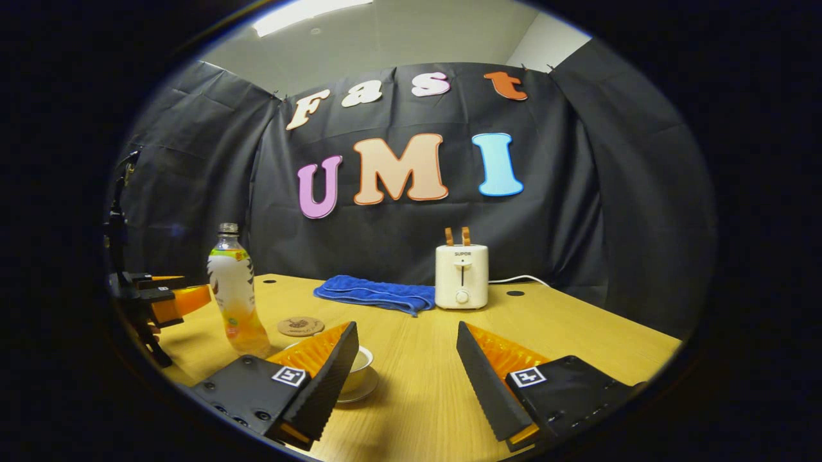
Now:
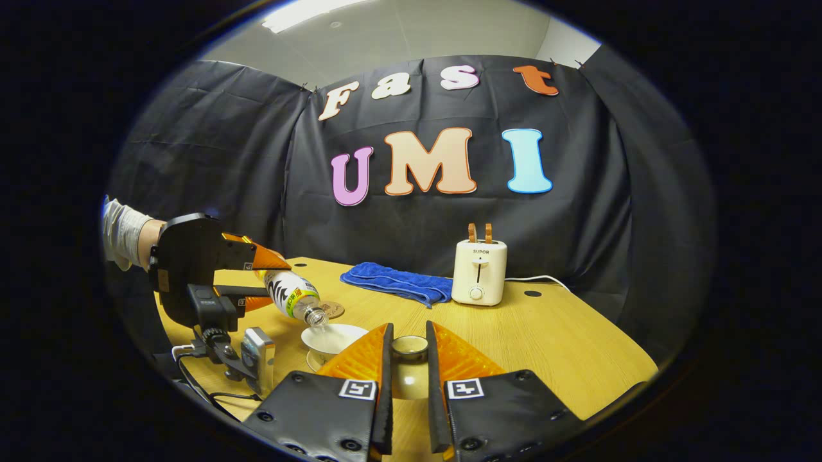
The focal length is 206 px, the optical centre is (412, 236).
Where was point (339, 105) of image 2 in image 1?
[308, 114]
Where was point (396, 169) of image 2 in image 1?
[366, 177]
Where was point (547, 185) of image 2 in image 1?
[518, 187]
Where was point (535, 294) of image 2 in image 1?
[518, 293]
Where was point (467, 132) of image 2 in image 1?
[438, 138]
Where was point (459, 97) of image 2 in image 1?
[430, 103]
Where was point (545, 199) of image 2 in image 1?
[517, 201]
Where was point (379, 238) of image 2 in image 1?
[350, 249]
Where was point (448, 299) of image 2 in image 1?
[432, 306]
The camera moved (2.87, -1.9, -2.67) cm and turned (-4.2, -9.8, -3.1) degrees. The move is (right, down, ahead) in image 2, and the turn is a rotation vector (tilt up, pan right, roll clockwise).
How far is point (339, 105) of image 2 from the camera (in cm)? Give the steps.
In image 1: (308, 114)
Lens distortion: too large to triangulate
Depth ≈ 104.6 cm
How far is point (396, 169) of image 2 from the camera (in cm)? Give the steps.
In image 1: (366, 177)
Lens distortion: too large to triangulate
Depth ≈ 85.5 cm
